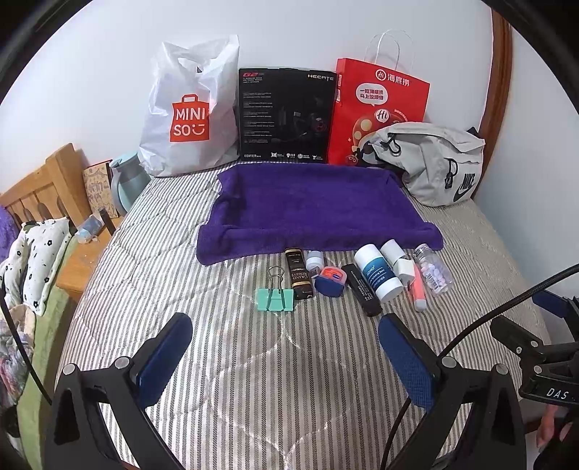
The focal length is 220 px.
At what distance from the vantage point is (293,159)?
0.512 m

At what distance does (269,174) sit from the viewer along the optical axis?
1.413ft

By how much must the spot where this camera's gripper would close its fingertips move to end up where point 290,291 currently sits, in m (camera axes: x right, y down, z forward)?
(0.005, 0.013, 0.125)

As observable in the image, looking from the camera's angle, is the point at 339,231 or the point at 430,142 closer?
the point at 339,231

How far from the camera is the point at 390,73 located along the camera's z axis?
32.5 cm

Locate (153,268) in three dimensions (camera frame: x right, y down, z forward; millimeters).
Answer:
(-196, 26, 288)

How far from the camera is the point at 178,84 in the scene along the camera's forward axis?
1.045 ft

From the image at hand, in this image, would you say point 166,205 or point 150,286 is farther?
point 166,205

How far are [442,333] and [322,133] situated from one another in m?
0.466

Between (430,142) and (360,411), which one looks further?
(430,142)

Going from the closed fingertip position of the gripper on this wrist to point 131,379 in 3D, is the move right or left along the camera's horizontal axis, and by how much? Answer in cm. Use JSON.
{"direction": "left", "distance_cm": 5.4}

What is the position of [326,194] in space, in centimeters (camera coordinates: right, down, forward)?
(7.9, -11.0, 41.7)

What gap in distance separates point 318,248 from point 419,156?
31.6 cm

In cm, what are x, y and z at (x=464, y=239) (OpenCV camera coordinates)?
(37.8, -2.3, 35.9)

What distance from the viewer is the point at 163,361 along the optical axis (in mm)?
72

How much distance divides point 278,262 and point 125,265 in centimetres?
24.9

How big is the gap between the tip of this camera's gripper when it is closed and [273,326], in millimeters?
122

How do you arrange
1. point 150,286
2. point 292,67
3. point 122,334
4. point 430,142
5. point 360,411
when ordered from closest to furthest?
point 360,411 < point 122,334 < point 150,286 < point 430,142 < point 292,67

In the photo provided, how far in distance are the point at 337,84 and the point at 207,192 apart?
1.202ft

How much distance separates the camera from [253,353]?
217 mm

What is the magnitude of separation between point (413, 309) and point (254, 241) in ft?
0.778

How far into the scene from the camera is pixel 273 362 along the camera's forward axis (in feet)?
0.694

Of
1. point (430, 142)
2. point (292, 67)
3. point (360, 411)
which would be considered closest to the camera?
point (360, 411)

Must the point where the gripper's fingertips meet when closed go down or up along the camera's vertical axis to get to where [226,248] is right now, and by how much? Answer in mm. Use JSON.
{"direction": "up", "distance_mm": 38}

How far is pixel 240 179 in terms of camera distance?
0.402 meters

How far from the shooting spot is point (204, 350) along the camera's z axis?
0.703 feet

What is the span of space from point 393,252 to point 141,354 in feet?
1.026
